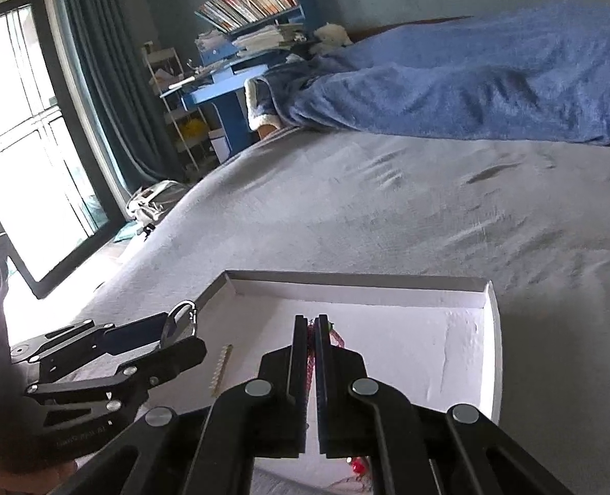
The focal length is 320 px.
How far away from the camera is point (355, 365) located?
0.089 metres

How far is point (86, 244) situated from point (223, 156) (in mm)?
1125

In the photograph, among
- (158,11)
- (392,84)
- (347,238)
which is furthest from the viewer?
(158,11)

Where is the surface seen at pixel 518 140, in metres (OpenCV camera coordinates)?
(0.506, -0.257, 0.599)

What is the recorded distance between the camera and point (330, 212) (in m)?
0.501

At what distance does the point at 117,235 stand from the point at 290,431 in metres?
2.149

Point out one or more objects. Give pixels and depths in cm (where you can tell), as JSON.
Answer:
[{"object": "curtain", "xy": [99, 53], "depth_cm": 137.8}, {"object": "cord", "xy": [336, 336]}, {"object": "small pale stick", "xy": [222, 367], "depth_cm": 28.7}]

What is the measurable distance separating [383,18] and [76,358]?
1.752 meters

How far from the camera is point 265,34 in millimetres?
1051

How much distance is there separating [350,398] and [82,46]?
2.228 metres

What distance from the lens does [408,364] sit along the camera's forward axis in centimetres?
23.4

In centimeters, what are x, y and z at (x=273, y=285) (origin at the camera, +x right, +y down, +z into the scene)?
(-3.5, 4.2, 34.8)

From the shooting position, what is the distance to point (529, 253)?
0.294 meters

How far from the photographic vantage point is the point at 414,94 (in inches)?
29.93

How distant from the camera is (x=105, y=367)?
1.066 feet

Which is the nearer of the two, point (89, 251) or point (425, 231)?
point (425, 231)

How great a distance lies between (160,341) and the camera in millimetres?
199

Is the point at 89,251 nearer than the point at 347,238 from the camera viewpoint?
No
